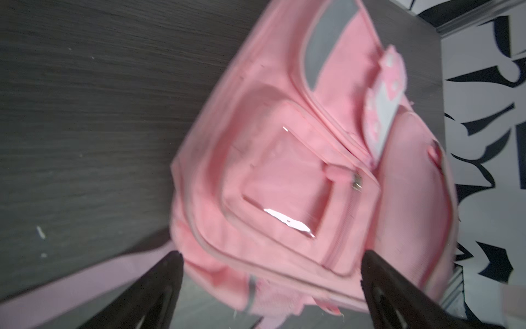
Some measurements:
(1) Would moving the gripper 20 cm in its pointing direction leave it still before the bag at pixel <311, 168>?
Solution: no
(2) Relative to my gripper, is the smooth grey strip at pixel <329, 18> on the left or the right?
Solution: right
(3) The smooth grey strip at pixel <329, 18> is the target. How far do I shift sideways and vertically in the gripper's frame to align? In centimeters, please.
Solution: right 5.9 cm; up 11.9 cm
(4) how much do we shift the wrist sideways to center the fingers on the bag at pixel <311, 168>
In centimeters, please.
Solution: right 4.1 cm
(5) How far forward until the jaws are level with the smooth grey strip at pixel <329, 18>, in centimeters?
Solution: approximately 14.6 cm
